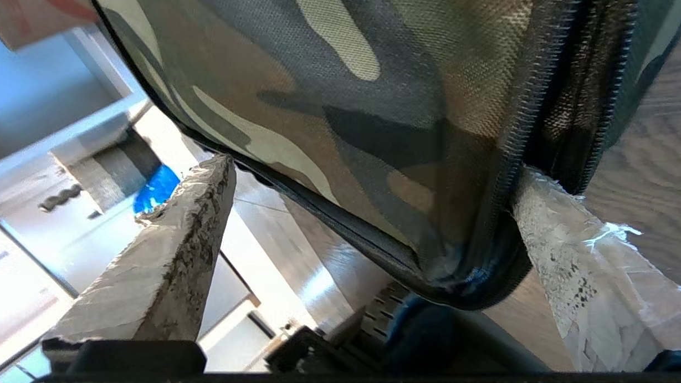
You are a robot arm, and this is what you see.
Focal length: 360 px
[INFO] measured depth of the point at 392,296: 51cm
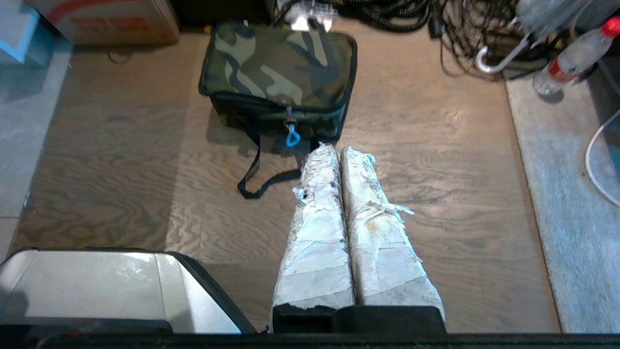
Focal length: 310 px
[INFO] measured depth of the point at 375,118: 79cm
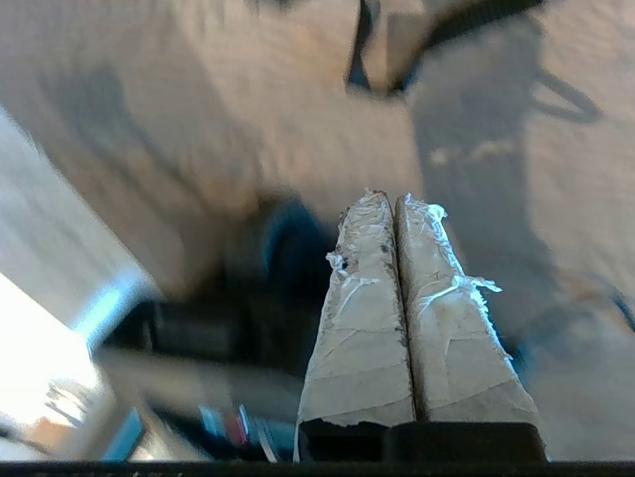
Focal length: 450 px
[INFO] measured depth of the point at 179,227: 74cm
